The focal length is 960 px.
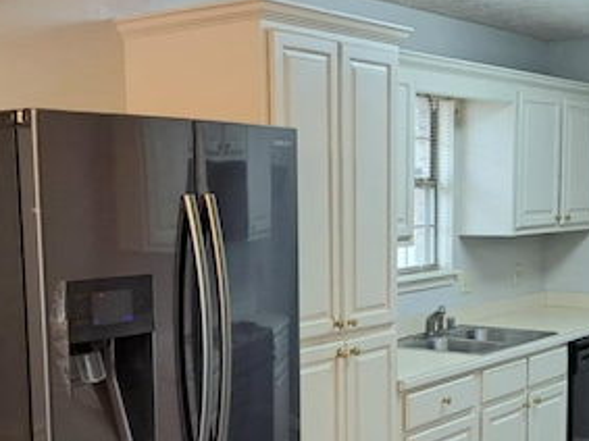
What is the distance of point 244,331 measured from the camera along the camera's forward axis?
2.48 metres

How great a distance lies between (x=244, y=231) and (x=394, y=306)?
102 cm

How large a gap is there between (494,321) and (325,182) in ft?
7.60

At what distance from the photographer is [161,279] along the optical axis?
2.22 meters

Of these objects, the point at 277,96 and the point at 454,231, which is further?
the point at 454,231

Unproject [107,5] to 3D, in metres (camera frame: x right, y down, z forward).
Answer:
(-0.60, -0.68, 3.13)

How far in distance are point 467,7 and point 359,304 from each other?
1.94 meters

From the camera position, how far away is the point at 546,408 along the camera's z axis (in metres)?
4.38

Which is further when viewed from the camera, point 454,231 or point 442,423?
point 454,231

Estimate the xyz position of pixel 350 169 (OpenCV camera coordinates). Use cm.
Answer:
(18, -16, 313)

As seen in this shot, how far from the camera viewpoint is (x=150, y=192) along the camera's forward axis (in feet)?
7.22

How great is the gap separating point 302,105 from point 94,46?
697 millimetres

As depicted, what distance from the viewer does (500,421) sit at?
403cm

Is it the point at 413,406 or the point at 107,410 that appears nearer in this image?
the point at 107,410

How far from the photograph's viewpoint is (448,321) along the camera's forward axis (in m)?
4.75

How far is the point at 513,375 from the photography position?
4115mm

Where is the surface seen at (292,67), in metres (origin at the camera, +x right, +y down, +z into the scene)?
(-0.01, -0.45, 2.93)

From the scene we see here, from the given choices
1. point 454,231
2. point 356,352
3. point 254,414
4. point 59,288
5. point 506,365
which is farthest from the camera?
point 454,231

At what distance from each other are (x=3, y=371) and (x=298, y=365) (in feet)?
3.01

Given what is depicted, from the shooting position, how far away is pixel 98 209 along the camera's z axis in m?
2.09

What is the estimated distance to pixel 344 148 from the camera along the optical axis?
311 centimetres

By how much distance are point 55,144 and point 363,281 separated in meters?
1.44

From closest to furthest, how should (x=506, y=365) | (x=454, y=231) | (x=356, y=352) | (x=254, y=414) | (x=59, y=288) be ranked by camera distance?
(x=59, y=288) → (x=254, y=414) → (x=356, y=352) → (x=506, y=365) → (x=454, y=231)
